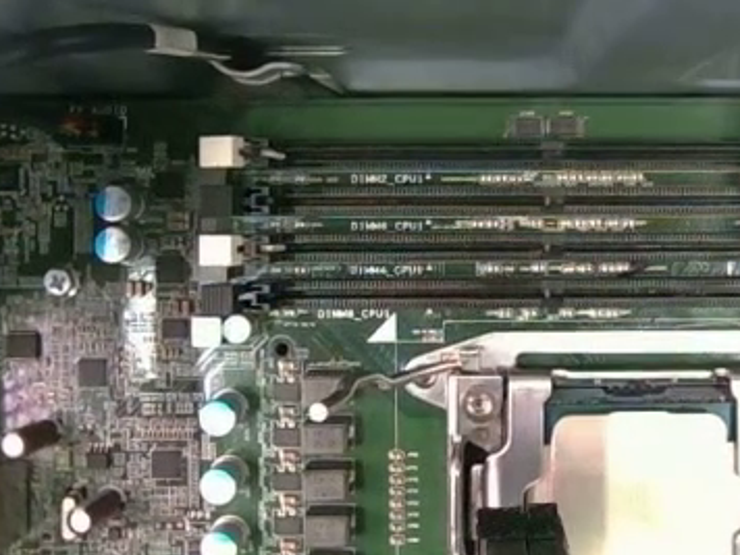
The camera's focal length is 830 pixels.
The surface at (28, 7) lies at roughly 12cm from the camera.
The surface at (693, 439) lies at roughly 17cm from the camera.
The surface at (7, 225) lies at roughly 20cm from the camera.
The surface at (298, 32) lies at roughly 13cm from the camera.
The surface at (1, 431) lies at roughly 20cm from the camera.
